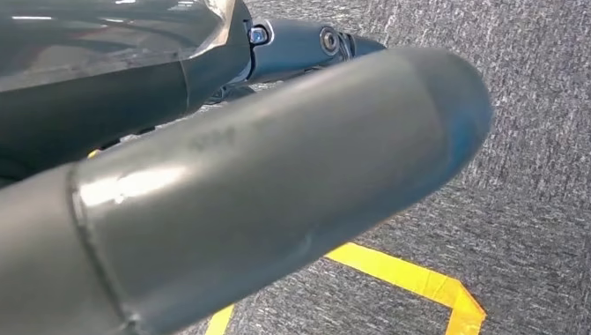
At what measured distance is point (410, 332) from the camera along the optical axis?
17.77 inches

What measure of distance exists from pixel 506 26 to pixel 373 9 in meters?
0.190

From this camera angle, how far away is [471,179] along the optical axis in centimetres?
45.2

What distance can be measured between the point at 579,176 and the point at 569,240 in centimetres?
6.9

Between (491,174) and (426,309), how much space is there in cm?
18.0

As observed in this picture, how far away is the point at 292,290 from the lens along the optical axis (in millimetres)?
544

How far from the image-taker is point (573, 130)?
0.407 metres

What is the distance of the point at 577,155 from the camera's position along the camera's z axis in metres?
0.401

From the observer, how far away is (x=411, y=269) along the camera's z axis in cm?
46.6

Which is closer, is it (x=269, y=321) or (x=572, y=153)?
(x=572, y=153)

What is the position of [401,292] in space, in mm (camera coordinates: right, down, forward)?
(132, 156, 467)

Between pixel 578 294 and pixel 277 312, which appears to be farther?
pixel 277 312

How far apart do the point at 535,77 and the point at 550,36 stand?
5.1cm

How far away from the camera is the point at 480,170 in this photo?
449 mm

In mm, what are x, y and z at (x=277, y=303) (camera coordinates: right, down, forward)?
(-25, 199, 553)

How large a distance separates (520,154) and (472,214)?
0.289 ft

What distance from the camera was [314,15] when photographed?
622 mm

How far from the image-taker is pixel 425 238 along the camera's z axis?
1.529ft

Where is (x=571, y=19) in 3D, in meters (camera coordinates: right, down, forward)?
(0.320, -0.171, 0.429)

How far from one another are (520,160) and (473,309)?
18.1 centimetres

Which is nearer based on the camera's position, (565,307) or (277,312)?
(565,307)
